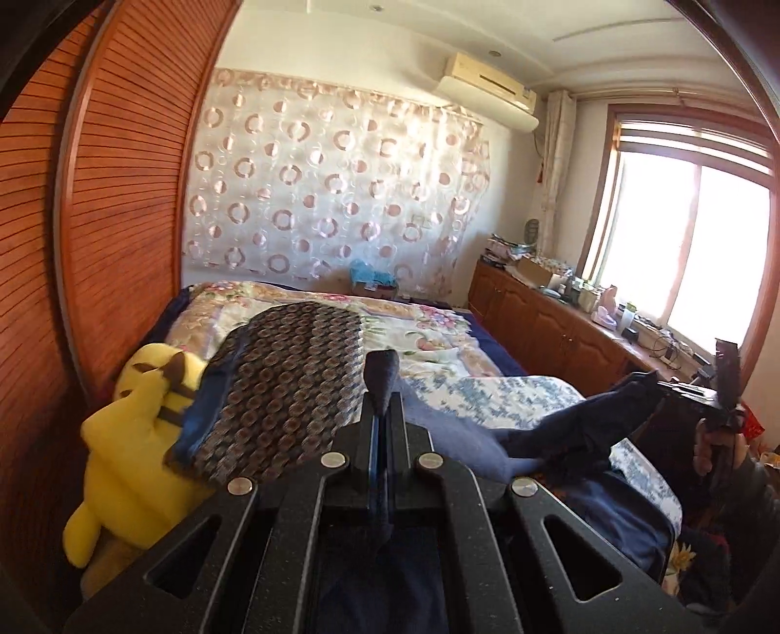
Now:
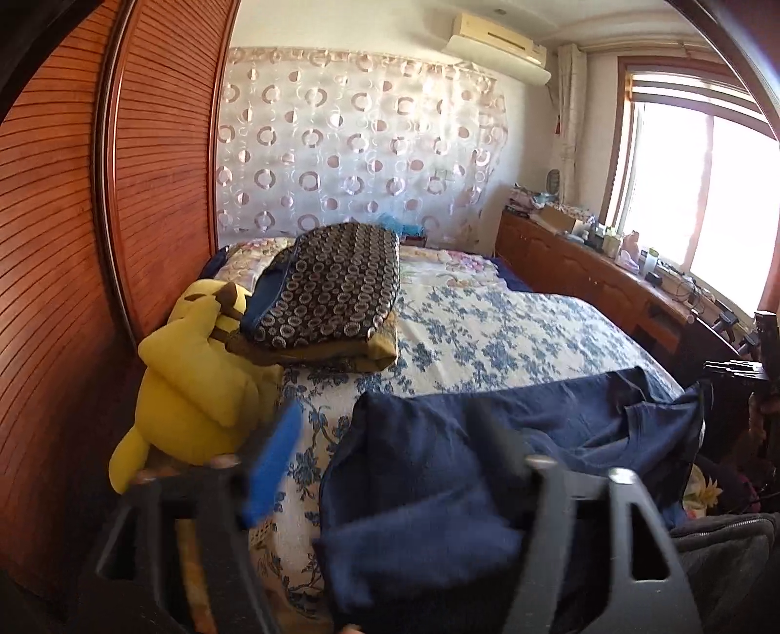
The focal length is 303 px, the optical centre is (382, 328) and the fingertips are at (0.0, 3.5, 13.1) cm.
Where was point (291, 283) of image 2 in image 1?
[234, 395]
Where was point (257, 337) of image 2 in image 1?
[192, 472]
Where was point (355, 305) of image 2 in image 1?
[304, 438]
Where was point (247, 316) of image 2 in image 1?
[185, 436]
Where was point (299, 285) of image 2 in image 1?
[243, 399]
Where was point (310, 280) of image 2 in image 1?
[256, 393]
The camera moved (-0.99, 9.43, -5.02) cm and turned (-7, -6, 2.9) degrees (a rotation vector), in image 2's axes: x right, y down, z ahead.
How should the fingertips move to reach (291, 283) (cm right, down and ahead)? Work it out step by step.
In image 1: (234, 395)
Lens distortion: too large to triangulate
Depth by eye ≈ 35.4 cm
Right of the camera ≈ -11.1 cm
Down from the camera ≈ -5.4 cm
From the fingertips = (right, down, depth) − fingertips = (-11.1, -5.4, 35.4) − (0.0, 3.5, 13.1) = (-11.1, -8.9, 22.3) cm
Would the fingertips close on that exact spot? no
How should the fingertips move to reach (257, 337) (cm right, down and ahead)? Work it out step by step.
In image 1: (192, 472)
Lens distortion: too large to triangulate
Depth by eye ≈ 28.2 cm
Right of the camera ≈ -12.4 cm
Down from the camera ≈ 0.9 cm
From the fingertips = (right, down, depth) − fingertips = (-12.4, 0.9, 28.2) − (0.0, 3.5, 13.1) = (-12.4, -2.6, 15.1) cm
Would the fingertips close on that exact spot? no
